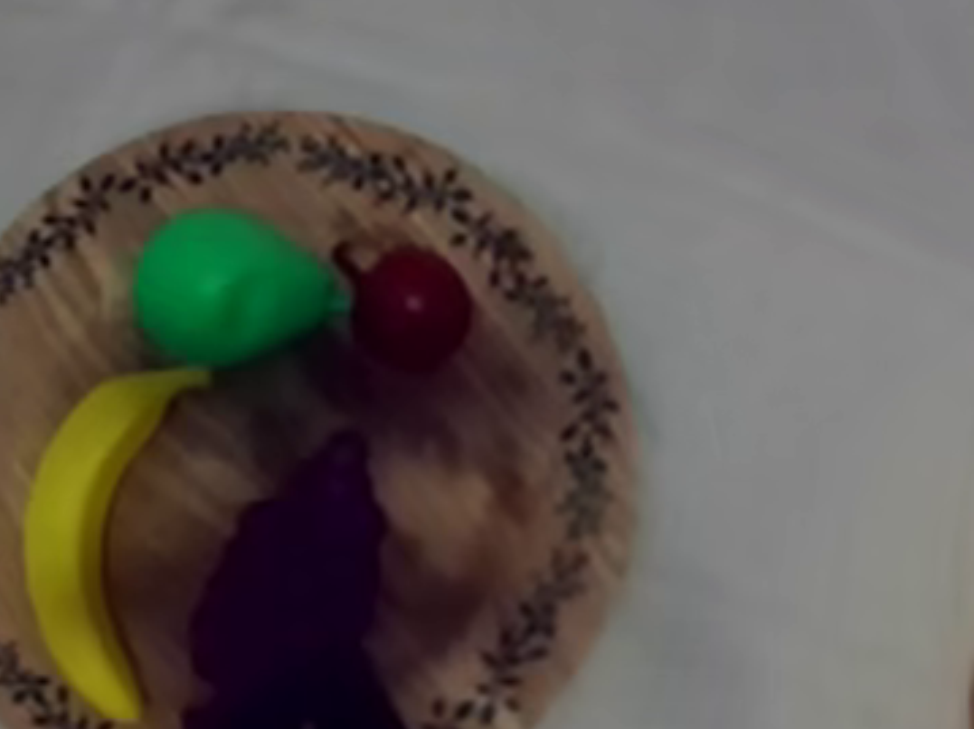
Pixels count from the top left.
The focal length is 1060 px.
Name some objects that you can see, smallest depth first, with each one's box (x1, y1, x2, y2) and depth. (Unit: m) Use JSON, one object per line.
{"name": "green pear", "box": [133, 209, 350, 366], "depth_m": 0.380}
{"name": "red cherry", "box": [334, 244, 472, 374], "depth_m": 0.389}
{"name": "yellow banana", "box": [24, 369, 209, 721], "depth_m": 0.405}

